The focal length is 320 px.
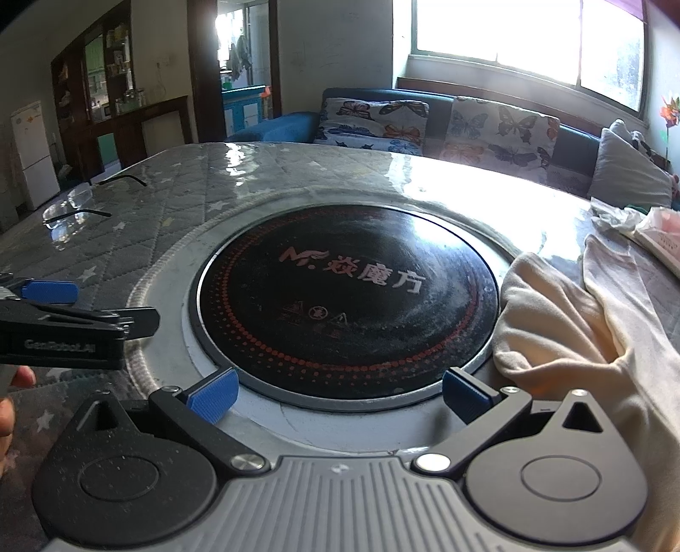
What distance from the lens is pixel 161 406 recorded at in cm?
7.2

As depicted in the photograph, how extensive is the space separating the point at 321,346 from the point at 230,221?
184 mm

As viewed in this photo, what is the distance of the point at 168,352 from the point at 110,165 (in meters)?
4.756

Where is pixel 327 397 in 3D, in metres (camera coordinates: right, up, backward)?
(-0.006, -0.050, -0.149)

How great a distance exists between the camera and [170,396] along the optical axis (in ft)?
0.255

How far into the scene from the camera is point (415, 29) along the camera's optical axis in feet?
5.807

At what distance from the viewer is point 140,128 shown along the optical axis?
7.453ft

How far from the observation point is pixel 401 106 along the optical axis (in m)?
1.461

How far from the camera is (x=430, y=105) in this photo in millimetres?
1453

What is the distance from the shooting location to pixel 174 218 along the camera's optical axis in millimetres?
305

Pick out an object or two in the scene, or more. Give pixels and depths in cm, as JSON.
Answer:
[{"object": "blue sofa", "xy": [293, 121], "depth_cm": 147.9}, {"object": "black round cooktop", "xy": [349, 293], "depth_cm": 21.2}, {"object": "cream garment", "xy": [565, 323], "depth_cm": 15.3}]

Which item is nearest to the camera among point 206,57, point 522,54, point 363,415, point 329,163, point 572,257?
point 363,415

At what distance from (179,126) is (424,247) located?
2821 mm

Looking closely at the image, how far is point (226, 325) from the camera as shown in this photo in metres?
0.189

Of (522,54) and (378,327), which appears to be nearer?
(378,327)

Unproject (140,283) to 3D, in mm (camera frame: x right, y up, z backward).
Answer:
(-160, 10, -217)

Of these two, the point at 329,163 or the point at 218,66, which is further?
the point at 218,66
